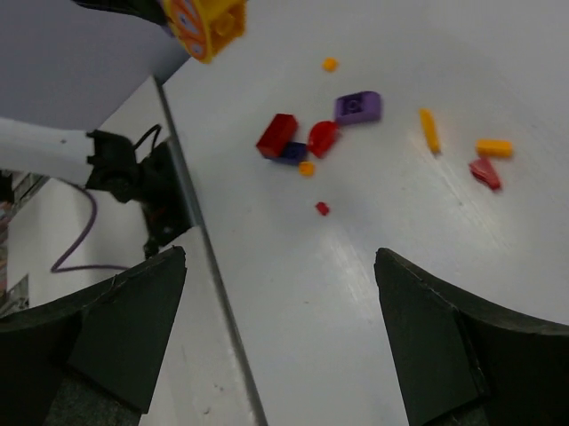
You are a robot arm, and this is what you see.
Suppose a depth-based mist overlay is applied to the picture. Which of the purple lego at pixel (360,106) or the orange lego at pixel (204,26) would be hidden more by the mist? The purple lego
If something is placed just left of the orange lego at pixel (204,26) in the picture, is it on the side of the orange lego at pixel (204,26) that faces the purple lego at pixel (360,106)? No
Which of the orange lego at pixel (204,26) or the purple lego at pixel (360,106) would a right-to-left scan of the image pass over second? The orange lego
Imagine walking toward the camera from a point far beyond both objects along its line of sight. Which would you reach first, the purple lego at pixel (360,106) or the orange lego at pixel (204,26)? The purple lego
